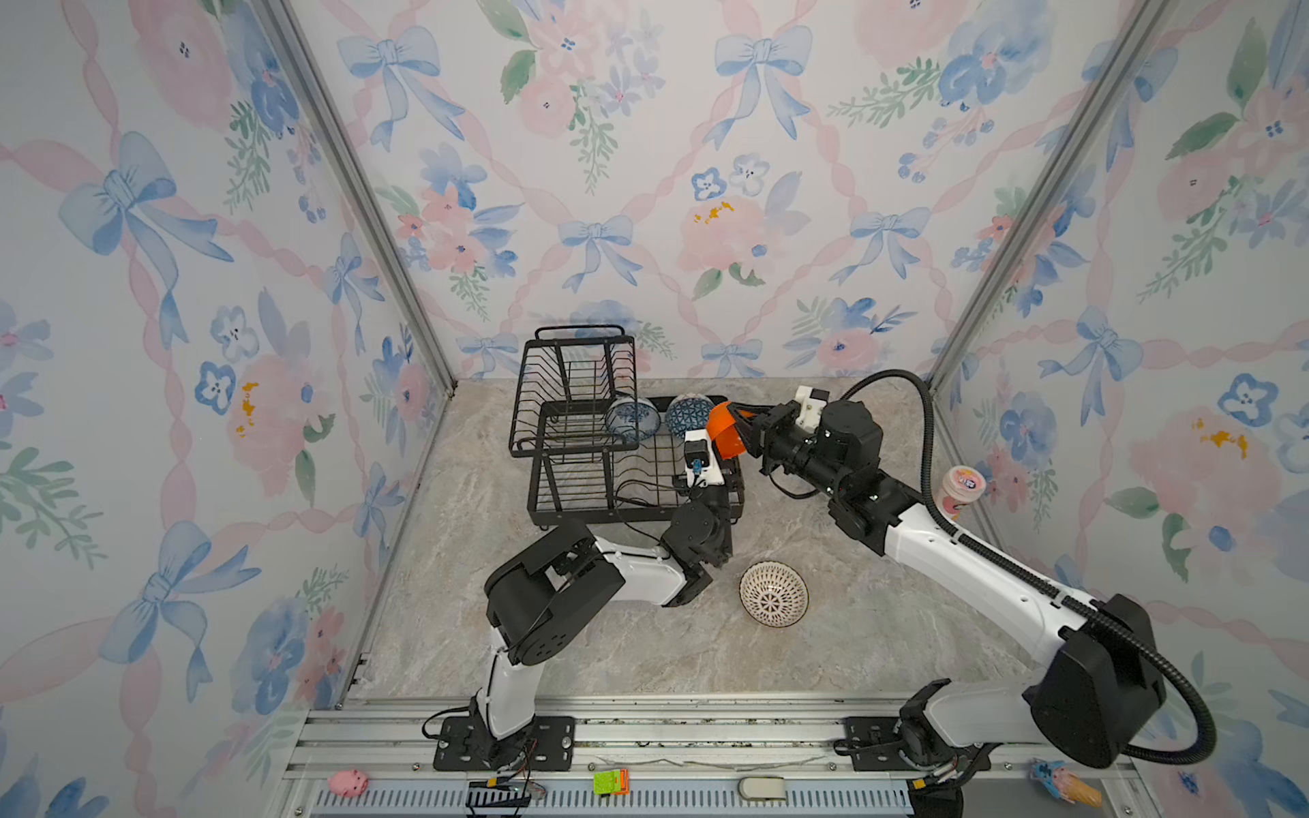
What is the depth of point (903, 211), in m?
0.940
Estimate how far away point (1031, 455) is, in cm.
94.8
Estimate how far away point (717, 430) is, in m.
0.744
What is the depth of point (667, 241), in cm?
98.9
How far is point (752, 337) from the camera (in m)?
1.164
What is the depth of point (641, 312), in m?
1.118
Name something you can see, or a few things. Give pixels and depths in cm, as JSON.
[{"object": "blue floral bowl", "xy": [631, 419], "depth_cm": 111.4}, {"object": "pink yogurt cup", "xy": [963, 484], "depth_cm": 91.9}]
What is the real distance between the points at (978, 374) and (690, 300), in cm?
64.9
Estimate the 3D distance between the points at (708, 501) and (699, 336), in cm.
53.9
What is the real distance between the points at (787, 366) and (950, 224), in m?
0.433
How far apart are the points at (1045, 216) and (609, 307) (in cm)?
82.6
